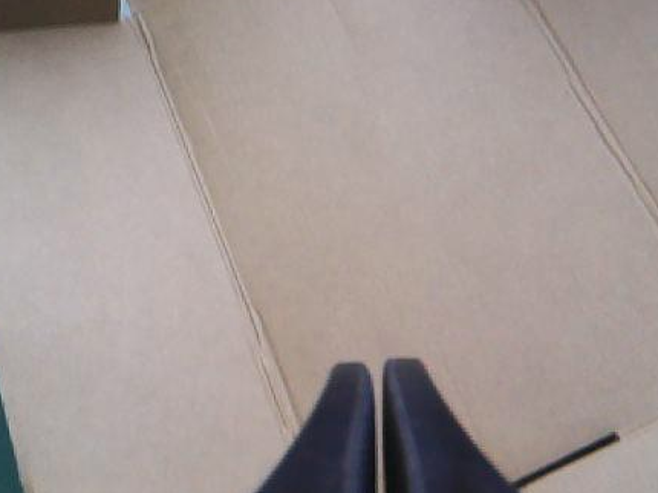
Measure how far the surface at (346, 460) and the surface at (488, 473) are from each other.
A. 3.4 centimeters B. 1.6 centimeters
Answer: B
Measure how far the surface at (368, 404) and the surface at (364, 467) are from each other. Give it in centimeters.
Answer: 1.3 centimeters
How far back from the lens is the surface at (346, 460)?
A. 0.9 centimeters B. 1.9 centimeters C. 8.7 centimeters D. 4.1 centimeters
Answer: C
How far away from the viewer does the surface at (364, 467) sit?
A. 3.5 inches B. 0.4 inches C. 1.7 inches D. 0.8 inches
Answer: A
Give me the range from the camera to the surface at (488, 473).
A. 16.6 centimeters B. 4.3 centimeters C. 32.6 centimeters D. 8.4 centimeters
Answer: D
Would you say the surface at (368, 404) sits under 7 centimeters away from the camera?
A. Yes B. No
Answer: B
